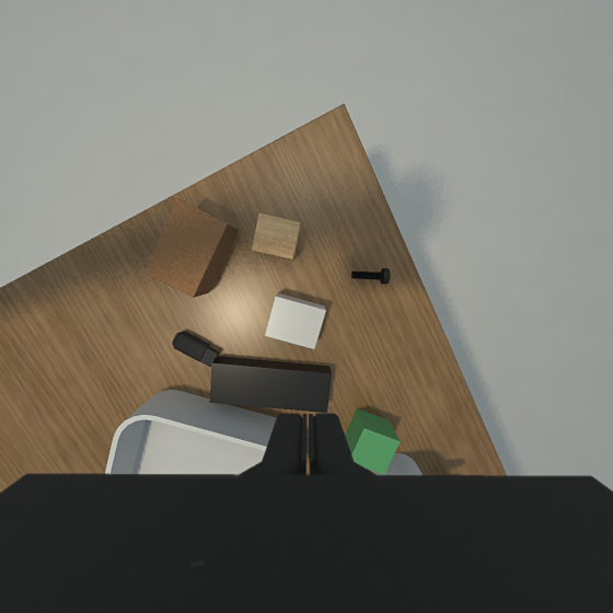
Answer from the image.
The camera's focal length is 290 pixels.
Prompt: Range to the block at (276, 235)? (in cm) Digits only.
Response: 31.1

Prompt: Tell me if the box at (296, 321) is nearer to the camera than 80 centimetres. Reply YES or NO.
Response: YES

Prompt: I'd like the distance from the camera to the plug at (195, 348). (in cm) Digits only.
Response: 35.3

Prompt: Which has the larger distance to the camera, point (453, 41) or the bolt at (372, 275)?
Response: point (453, 41)

